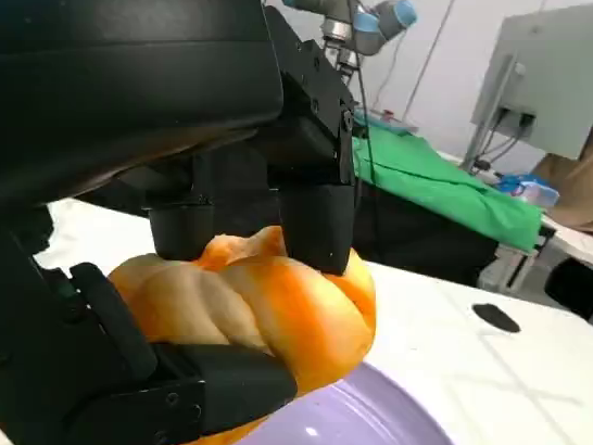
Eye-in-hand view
**Question:** Could you estimate how far the point at column 583, row 52 is from the camera?
(a) 19 inches
(b) 40 inches
**Answer:** b

**Question:** Given the point at column 506, row 287 and the point at column 549, row 369, return the one farther from the camera.
(a) the point at column 506, row 287
(b) the point at column 549, row 369
**Answer:** a

**Question:** distance from camera to the point at column 525, row 246?
(a) 14 inches
(b) 20 inches
(c) 29 inches
(d) 10 inches
**Answer:** c

**Question:** From where the camera sits, does the point at column 64, row 258 lie nearer than the point at column 454, row 115?
(a) Yes
(b) No
**Answer:** a

**Question:** The point at column 406, row 139 — depth?
(a) 11 inches
(b) 50 inches
(c) 24 inches
**Answer:** b

**Question:** Estimate the distance that separates the point at column 525, row 246 and the point at column 583, row 52.
(a) 45 inches
(b) 23 inches
(c) 89 inches
**Answer:** b

